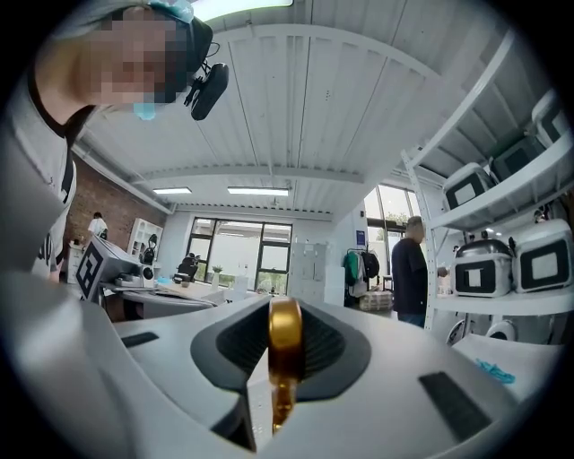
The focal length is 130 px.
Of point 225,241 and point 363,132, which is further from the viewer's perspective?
point 225,241

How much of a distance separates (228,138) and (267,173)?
31.21 inches

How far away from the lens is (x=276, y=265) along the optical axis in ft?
11.90

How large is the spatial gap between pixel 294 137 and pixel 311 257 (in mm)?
2447

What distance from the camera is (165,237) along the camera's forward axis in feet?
11.65

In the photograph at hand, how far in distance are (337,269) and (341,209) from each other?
55.30 inches

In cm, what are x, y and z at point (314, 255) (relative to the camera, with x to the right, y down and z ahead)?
(64.8, 62.7, 308.5)

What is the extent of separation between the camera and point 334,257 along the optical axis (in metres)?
3.25

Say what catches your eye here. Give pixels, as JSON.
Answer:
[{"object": "gold hanger", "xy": [285, 345]}]

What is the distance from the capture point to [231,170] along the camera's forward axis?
2.11 metres

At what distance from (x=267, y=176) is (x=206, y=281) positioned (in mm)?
3428

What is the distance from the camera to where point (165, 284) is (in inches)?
44.96

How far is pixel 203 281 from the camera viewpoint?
137.27 inches

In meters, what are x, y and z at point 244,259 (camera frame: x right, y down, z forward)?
(-1.188, 0.856, 3.661)

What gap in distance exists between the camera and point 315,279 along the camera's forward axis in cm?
292.8

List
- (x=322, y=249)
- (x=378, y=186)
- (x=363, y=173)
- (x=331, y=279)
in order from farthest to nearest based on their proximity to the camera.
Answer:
(x=378, y=186)
(x=322, y=249)
(x=331, y=279)
(x=363, y=173)

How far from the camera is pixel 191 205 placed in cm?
374.0

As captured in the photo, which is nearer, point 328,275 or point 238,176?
point 238,176
